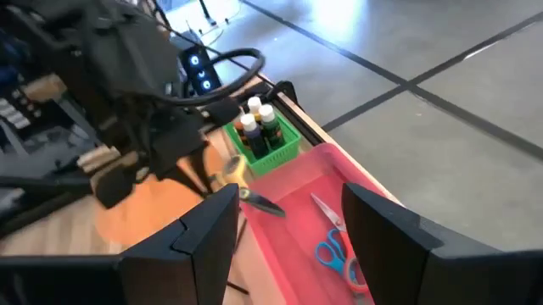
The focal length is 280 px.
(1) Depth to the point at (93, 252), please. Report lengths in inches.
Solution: 21.1 in
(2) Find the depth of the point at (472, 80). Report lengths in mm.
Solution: 1800 mm
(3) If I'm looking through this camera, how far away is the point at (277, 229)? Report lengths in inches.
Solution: 18.2 in
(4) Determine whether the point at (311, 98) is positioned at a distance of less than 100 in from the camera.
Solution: yes
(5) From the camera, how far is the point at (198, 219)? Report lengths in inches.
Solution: 2.9 in
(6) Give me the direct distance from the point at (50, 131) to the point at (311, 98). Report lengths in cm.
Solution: 171.2 cm
